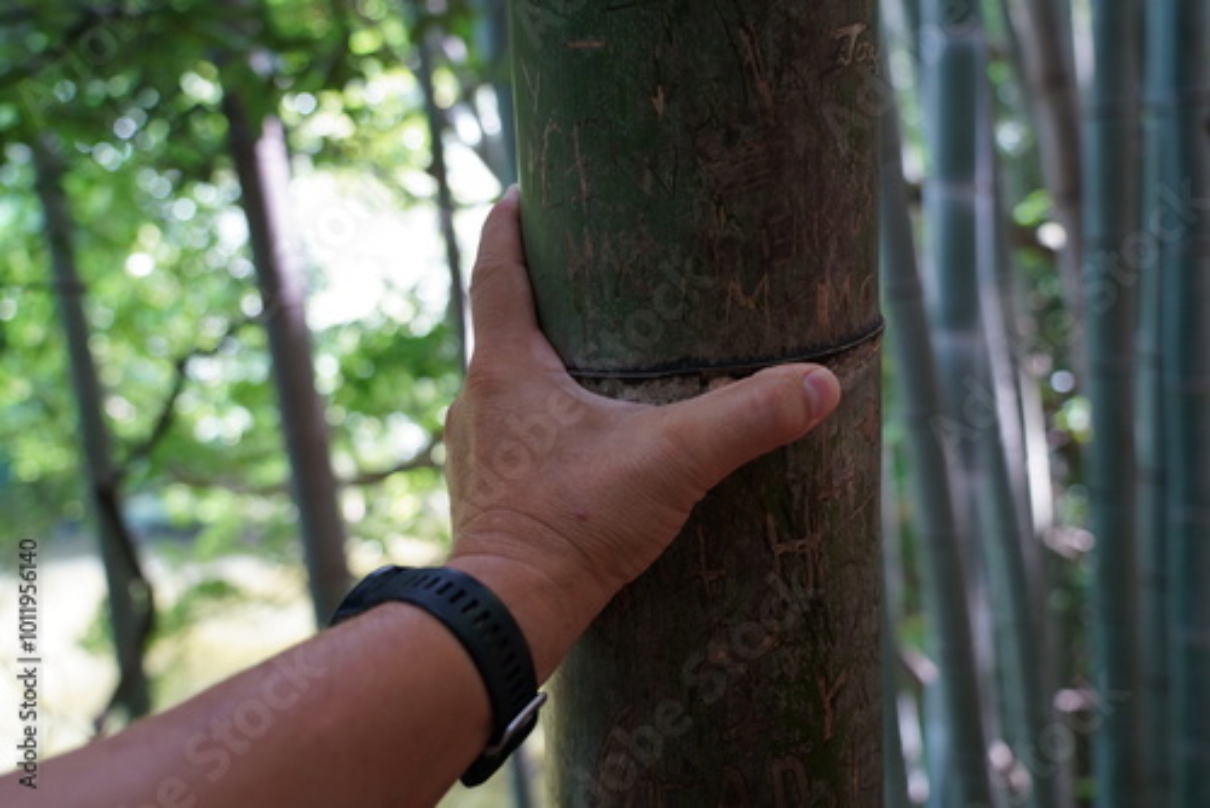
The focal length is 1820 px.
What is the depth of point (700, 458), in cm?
56.6
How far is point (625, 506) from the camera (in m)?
0.57
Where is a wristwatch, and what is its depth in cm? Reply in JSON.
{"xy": [473, 637], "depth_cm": 56.1}
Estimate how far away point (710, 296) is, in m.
0.56
